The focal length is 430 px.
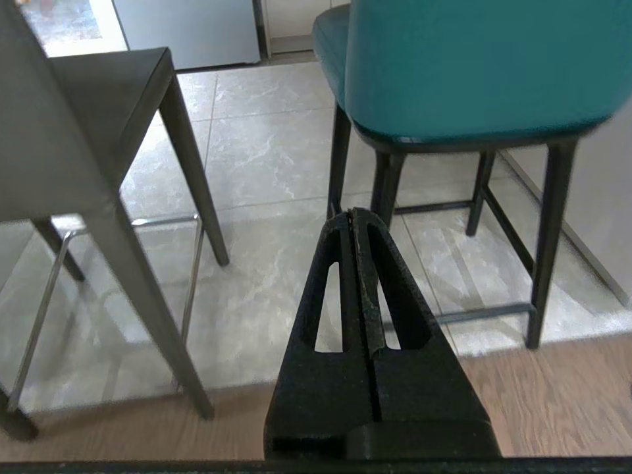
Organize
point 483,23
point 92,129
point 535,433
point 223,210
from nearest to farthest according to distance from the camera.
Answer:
point 483,23 < point 92,129 < point 535,433 < point 223,210

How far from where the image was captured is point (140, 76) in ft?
2.123

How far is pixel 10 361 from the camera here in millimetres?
958

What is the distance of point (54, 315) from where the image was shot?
1037mm

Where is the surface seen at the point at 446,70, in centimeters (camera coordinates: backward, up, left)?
(-44.5, 17.4, -13.6)

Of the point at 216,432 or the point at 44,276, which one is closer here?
the point at 216,432

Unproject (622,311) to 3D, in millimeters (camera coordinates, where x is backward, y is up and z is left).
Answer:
(-958, -168, -698)

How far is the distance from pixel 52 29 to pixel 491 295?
3.037 m

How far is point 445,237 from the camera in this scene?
3.835 ft

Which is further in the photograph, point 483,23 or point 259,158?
point 259,158

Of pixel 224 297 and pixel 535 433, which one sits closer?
pixel 535 433

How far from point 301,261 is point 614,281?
0.716 m

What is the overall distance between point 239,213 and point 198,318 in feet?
1.257

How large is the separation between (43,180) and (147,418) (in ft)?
1.912

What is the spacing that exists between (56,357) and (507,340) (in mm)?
1001

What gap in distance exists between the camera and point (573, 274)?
41.00 inches

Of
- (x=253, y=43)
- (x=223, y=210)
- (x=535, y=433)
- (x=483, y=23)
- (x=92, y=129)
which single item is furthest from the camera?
(x=253, y=43)

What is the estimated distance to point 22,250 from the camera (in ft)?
3.995

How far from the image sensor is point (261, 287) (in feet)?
3.512

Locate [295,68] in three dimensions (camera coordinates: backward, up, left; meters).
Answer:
(-2.051, 0.814, 0.097)

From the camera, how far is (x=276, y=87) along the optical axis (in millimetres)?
1915

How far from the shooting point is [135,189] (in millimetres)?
1402

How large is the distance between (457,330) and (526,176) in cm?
54.8
